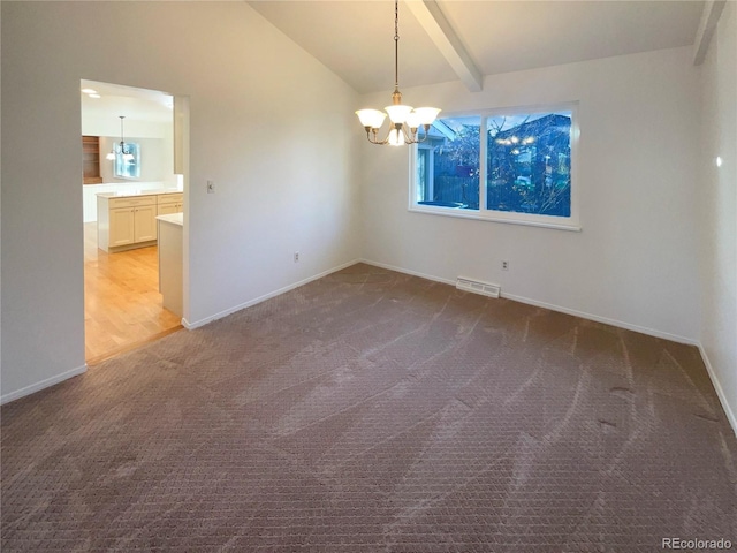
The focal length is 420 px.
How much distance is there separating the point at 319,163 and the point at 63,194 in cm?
288

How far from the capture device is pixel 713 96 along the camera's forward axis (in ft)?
9.66

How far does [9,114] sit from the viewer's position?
249cm

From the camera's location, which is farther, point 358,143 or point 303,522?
point 358,143

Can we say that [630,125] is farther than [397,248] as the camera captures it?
No

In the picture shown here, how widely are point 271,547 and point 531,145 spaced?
435 centimetres

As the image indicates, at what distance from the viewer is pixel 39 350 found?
2.80 metres

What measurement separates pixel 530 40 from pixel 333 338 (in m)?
3.12

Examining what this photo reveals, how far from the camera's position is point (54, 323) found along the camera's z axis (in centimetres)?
287

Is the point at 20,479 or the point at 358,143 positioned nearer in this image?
the point at 20,479

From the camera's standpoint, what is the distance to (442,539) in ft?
5.71

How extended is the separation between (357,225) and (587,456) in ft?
14.3

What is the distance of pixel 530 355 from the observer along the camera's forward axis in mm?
3396

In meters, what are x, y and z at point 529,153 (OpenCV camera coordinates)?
(1.75, -1.33, 4.55)

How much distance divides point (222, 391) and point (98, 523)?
1.10 m

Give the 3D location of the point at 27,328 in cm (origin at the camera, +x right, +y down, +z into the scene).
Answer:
(-222, 34, 272)

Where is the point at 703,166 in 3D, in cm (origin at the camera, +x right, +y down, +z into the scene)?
(263, -86, 329)

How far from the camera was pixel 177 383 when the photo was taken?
294cm

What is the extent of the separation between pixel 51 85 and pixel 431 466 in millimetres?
3245

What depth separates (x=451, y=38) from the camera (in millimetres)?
3719

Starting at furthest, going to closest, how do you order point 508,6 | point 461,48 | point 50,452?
point 461,48, point 508,6, point 50,452

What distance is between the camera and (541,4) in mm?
3156

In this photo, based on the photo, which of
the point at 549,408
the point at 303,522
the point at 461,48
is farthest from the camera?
the point at 461,48
